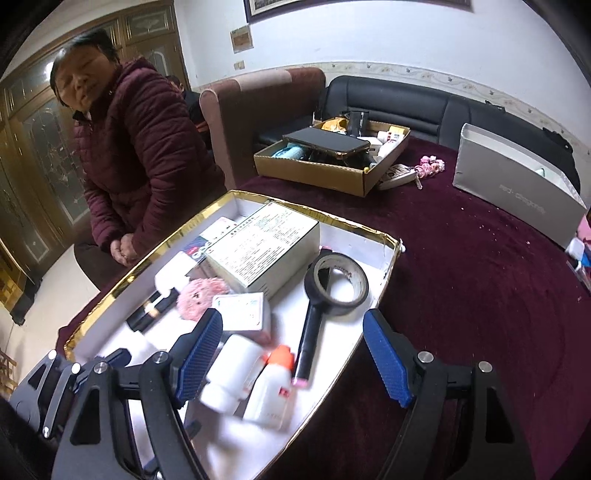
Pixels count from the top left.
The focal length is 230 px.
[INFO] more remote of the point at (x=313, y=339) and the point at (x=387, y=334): point at (x=313, y=339)
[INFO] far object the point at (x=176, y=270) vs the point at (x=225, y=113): point at (x=225, y=113)
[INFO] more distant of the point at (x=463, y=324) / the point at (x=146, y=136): point at (x=146, y=136)
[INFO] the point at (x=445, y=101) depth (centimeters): 88.2
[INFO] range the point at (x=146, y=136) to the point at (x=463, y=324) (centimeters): 59.1
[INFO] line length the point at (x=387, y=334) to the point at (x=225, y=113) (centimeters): 128.3
